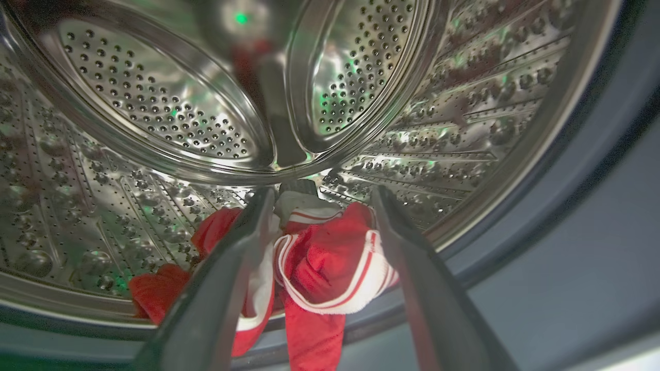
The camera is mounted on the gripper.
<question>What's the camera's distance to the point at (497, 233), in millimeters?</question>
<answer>Close to 165 millimeters.</answer>
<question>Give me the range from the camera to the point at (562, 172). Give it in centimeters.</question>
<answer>It's roughly 13.5 centimeters from the lens.</answer>
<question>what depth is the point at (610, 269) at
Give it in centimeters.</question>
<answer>10.9 centimeters or so.</answer>
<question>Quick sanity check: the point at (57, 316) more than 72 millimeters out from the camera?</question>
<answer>yes</answer>
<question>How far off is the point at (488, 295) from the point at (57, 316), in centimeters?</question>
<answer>I'd say 25.8 centimeters.</answer>
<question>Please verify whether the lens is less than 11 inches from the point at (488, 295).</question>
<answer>yes</answer>
